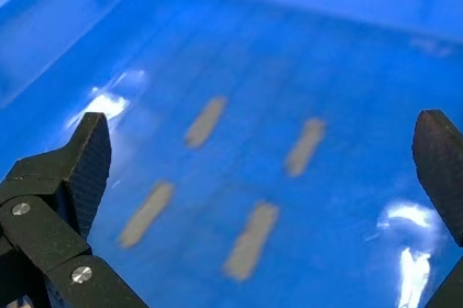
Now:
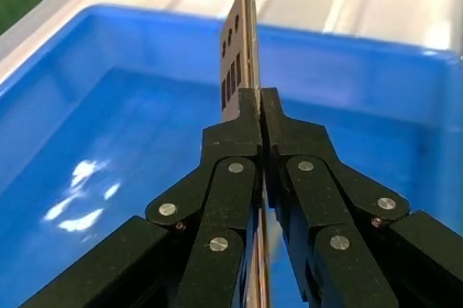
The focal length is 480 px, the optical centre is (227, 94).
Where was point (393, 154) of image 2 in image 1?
[448, 75]
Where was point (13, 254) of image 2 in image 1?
[34, 145]
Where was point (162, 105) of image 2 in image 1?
[198, 14]
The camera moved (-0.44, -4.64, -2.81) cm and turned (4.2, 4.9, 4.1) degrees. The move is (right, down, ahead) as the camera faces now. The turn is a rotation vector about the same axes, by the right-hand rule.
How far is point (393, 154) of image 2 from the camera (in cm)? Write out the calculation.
In image 1: (448, 75)
Lens distortion: small
Without the rotation = (448, 75) rotated by (-4.2, -4.9, -4.1) degrees = (399, 96)
Disparity in y = 96 - 154 = -58 px
Pixels from centre = 96 - 94 = 2 px
Depth = (focal length * move down - pixels from centre * move ahead) / disparity = (480 * (-4.64) - 2 * (-2.81)) / (-58) = (-2227.2 - (-5.62)) / (-58) = -2221.58 / (-58) = 38.3 cm
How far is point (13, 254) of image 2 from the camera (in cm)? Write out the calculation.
In image 1: (34, 145)
Lens distortion: small
Without the rotation = (34, 145) rotated by (-4.2, -4.9, -4.1) degrees = (-12, 200)
Disparity in y = 200 - 254 = -54 px
Pixels from centre = 200 - 94 = 106 px
Depth = (focal length * move down - pixels from centre * move ahead) / disparity = (480 * (-4.64) - 106 * (-2.81)) / (-54) = (-2227.2 - (-297.86)) / (-54) = -1929.34 / (-54) = 35.7 cm
